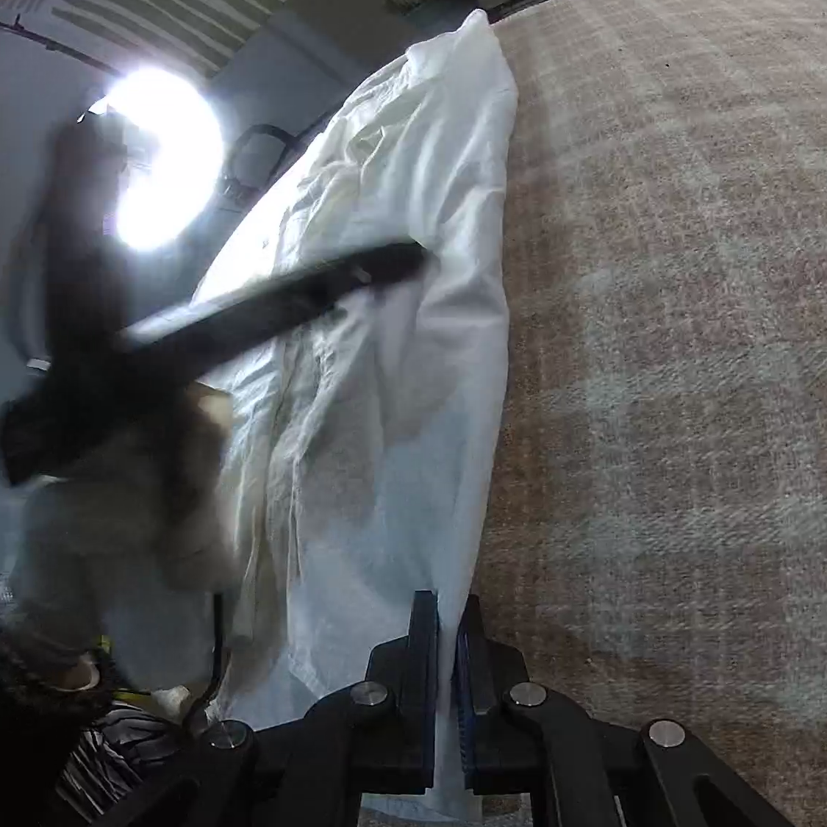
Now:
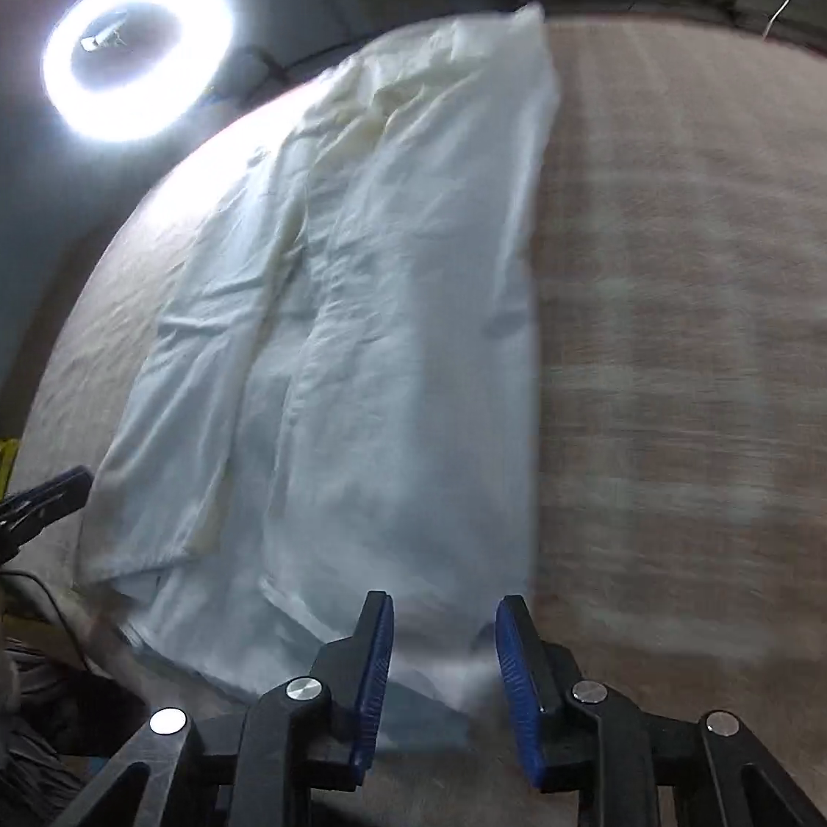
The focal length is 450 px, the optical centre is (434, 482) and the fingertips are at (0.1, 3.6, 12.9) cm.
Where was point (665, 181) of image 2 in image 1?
[633, 143]
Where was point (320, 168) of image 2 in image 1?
[308, 238]
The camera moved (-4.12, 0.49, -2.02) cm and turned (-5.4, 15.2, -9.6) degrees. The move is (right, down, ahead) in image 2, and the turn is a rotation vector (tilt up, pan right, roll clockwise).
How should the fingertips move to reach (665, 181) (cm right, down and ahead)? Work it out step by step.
Match in image 1: (633, 143)
Lens distortion: large, but it mostly cancels out here
Corrected for the turn = (633, 143) rotated by (5.4, -15.2, 9.6) degrees = (566, 137)
Parallax in x = 566 - 665 = -99 px
Pixels from centre = 566 - 434 = 132 px
Depth = (focal length * move right - pixels from centre * move ahead) / parallax = (450 * (-4.12) - 132 * (-2.02)) / (-99) = (-1854 - (-266.64)) / (-99) = -1587.36 / (-99) = 16.0 cm
Right of the camera ≈ 11.1 cm
Down from the camera ≈ -14.5 cm
From the fingertips = (right, down, depth) - fingertips = (11.1, -14.5, 16.0) - (0.1, 3.6, 12.9) = (11.0, -18.1, 3.1) cm
Between the fingers? no
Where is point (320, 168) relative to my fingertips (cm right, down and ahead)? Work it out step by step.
Match in image 1: (308, 238)
Lens distortion: too large to triangulate
Depth by eye ≈ 22.8 cm
Right of the camera ≈ -7.3 cm
Down from the camera ≈ -19.9 cm
From the fingertips = (right, down, depth) - fingertips = (-7.3, -19.9, 22.8) - (0.1, 3.6, 12.9) = (-7.4, -23.5, 9.9) cm
Between the fingers? no
